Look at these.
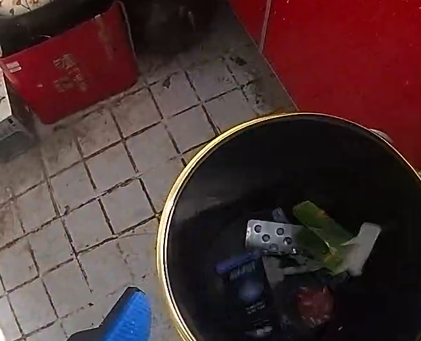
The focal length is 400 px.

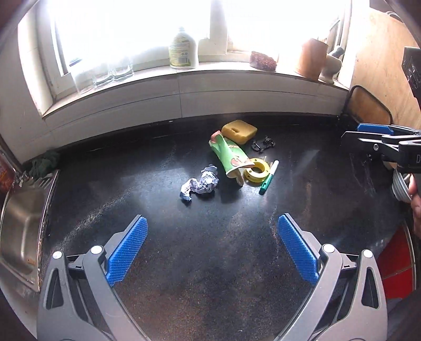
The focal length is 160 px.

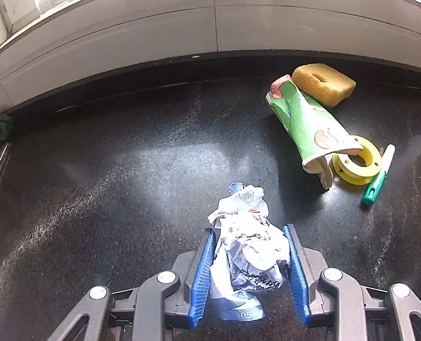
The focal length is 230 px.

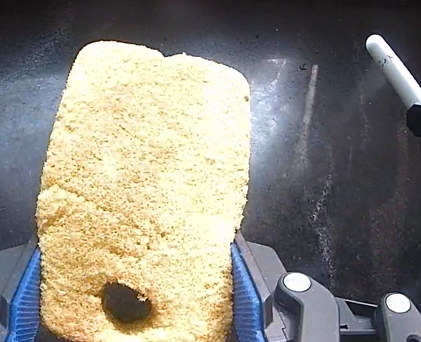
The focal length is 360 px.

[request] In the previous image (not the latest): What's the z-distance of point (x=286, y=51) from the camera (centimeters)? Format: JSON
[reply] {"result_cm": 30.5}
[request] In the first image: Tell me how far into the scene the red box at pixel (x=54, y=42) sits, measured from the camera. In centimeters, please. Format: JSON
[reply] {"result_cm": 70.0}
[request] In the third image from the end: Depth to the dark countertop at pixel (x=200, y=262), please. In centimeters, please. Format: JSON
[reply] {"result_cm": 24.1}
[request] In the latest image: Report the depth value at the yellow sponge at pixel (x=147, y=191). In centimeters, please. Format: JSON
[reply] {"result_cm": 10.1}
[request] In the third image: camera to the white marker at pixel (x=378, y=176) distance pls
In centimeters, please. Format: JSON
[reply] {"result_cm": 20.2}
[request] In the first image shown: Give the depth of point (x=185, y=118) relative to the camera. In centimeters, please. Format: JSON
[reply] {"result_cm": 92.3}
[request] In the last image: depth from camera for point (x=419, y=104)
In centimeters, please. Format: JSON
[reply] {"result_cm": 16.6}
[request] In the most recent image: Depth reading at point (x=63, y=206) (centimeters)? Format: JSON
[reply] {"result_cm": 9.4}
